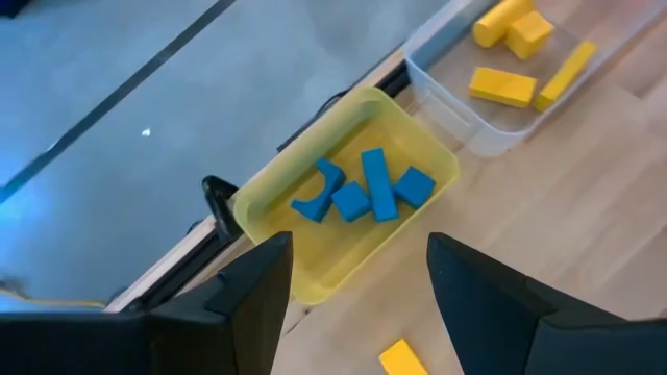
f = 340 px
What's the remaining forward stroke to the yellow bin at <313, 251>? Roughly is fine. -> Something like 22 centimetres.
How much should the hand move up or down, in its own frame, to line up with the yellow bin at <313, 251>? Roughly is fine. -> It's 13 centimetres down.
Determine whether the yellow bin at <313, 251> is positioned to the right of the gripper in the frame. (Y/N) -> N
